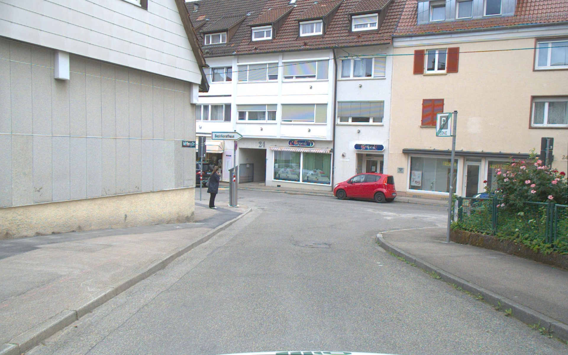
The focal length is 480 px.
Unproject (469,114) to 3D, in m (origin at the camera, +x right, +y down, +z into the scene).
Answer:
(10.37, -3.28, 27.32)

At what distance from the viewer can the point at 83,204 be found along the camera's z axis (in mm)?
10158

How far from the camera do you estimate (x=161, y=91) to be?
482 inches

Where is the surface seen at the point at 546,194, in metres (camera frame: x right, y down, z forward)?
(5.01, 0.36, 9.29)

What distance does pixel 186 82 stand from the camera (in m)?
13.1

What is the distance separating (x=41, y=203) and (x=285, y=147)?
25.3 metres

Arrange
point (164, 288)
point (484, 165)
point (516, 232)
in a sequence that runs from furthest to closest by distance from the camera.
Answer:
point (484, 165), point (516, 232), point (164, 288)

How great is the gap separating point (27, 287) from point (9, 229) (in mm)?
3600

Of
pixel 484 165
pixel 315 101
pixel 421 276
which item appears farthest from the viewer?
pixel 315 101

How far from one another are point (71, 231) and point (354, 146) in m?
23.2

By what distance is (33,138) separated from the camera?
8.92 metres

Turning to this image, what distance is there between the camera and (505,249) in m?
9.79

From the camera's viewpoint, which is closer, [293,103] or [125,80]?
[125,80]

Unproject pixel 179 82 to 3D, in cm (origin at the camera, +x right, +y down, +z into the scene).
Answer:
(-293, -236, 1282)

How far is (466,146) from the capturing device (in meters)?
27.5

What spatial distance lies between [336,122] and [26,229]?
2470cm

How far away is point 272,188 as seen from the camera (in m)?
34.6

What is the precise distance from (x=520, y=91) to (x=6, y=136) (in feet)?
82.1

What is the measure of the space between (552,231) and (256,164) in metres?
30.7

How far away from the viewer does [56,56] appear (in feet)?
30.5

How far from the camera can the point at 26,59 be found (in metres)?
8.76

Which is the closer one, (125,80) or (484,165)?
(125,80)

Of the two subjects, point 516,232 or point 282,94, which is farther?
point 282,94
